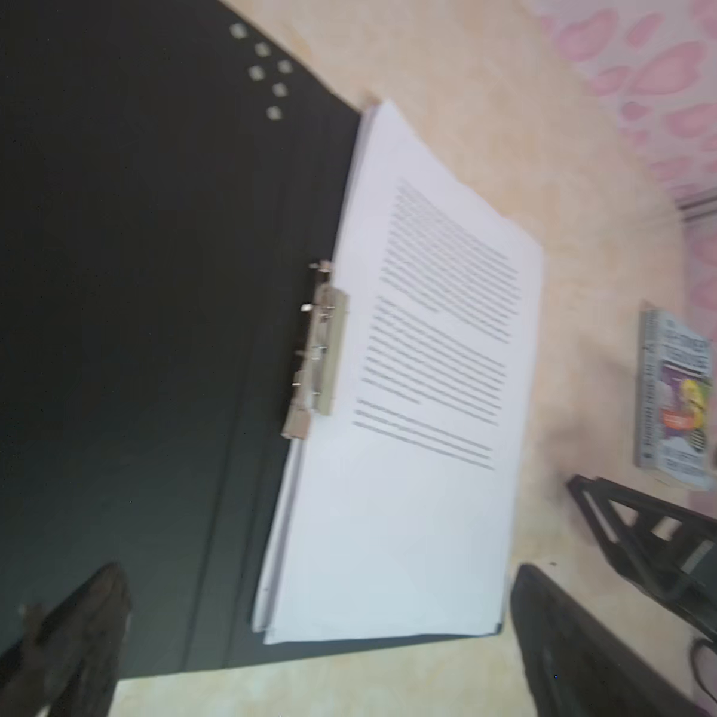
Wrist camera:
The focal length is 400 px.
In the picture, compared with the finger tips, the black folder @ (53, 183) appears higher.
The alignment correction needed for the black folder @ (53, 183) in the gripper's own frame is 10.6 cm to the left and 7.4 cm up.
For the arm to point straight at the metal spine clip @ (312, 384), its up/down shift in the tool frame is 2.8 cm down.
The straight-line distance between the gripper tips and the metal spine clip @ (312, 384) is 14.1 cm.
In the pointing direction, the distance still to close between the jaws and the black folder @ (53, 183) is 11.9 cm.
